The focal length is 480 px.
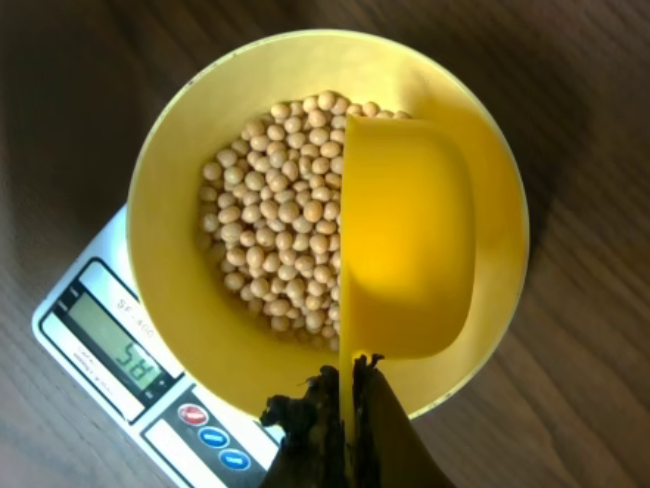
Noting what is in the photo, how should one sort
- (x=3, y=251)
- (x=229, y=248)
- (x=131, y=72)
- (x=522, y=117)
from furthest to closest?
(x=3, y=251)
(x=131, y=72)
(x=522, y=117)
(x=229, y=248)

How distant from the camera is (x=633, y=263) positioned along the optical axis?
0.680 ft

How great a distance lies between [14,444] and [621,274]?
0.32m

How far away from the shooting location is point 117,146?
0.23 meters

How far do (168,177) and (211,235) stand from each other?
0.03 metres

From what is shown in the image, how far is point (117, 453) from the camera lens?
257 millimetres

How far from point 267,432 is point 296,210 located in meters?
0.11

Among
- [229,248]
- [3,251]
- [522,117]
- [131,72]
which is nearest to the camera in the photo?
[229,248]

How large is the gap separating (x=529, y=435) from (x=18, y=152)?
285 mm

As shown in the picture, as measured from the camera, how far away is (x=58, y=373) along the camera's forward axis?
0.26 m

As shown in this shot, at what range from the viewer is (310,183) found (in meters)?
0.17

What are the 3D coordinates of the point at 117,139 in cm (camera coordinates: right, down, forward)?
(-10.0, -5.1, 23.1)

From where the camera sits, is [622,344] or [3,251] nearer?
[622,344]

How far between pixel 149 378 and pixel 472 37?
21.3cm

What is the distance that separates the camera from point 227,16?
0.22 m

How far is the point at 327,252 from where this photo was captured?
0.17m

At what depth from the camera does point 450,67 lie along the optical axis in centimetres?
20.6

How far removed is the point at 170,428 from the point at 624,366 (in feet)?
0.70

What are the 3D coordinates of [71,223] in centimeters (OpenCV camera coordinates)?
(-12.7, -1.0, 24.1)

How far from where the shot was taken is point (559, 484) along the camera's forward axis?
22.6cm

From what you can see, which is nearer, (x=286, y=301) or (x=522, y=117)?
(x=286, y=301)

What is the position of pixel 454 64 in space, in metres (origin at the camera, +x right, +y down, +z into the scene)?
(0.057, -0.078, 0.206)

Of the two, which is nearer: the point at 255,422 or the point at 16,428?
the point at 255,422
